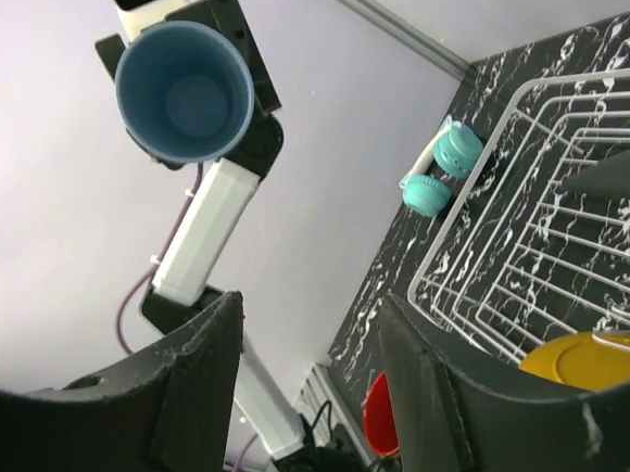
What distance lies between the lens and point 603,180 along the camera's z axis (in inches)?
13.21

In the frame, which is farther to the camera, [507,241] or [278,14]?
[278,14]

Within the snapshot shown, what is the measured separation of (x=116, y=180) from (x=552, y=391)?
0.86 metres

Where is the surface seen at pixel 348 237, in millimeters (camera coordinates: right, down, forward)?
(72, 3, 931)

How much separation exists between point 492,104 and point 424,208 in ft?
0.75

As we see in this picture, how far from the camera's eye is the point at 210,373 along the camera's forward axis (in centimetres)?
10.2

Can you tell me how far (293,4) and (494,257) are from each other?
594mm

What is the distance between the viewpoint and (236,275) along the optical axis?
89.2 cm

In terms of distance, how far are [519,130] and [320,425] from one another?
2.143 ft

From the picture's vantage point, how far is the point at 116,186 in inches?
31.65

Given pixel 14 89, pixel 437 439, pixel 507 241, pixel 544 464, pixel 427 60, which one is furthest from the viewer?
pixel 427 60

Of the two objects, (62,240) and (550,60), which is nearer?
(550,60)

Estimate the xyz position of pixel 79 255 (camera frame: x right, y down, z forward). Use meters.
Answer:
(-0.455, 0.038, 0.815)

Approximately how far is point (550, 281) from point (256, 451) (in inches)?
31.17

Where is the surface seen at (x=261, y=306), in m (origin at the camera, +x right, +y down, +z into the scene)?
(-0.116, 0.153, 0.919)

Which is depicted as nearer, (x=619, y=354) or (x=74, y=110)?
(x=619, y=354)

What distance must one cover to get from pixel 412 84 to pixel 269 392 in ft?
2.22

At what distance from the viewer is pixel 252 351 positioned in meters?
0.55

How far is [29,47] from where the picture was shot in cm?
72.5

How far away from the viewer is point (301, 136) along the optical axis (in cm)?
86.5

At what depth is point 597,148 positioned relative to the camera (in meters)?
0.53

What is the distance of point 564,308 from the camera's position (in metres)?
0.48

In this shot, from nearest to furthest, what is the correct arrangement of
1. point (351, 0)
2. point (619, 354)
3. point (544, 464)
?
point (544, 464)
point (619, 354)
point (351, 0)
